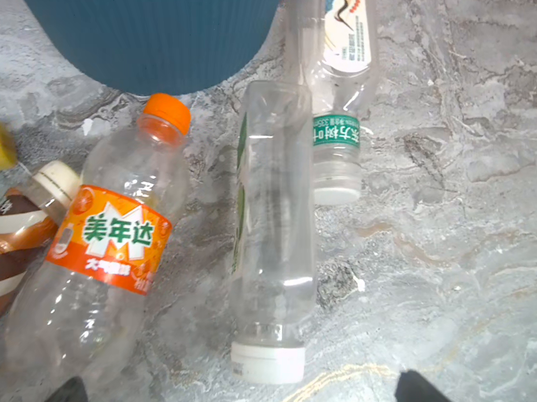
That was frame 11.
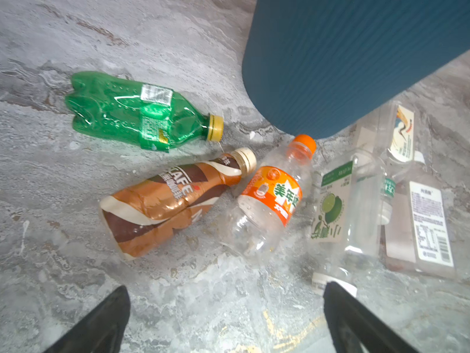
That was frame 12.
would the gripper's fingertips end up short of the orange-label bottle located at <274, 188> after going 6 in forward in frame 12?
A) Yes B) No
B
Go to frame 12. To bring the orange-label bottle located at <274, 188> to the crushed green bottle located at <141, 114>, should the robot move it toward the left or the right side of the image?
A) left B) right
A
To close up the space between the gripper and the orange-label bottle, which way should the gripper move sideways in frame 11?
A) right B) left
B
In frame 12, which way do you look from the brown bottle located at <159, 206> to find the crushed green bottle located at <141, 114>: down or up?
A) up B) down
A
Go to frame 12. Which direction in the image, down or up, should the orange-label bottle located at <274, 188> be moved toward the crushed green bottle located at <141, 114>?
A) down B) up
B
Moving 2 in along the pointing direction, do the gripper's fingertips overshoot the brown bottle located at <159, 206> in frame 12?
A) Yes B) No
B
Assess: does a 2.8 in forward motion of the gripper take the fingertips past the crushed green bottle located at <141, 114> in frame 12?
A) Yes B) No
B
